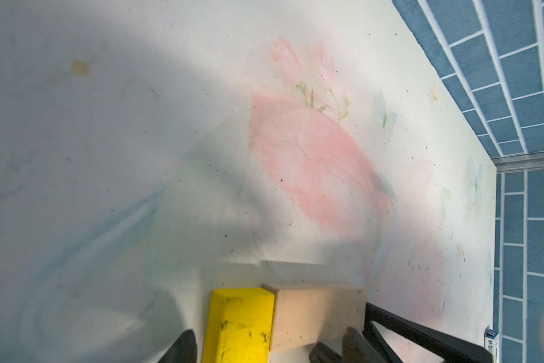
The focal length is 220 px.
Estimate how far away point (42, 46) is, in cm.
7.4
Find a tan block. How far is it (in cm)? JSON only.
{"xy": [315, 309], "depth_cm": 13.4}
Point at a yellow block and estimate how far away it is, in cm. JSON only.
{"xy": [239, 319], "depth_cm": 10.5}
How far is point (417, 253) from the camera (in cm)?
26.2
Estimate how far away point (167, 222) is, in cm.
9.6
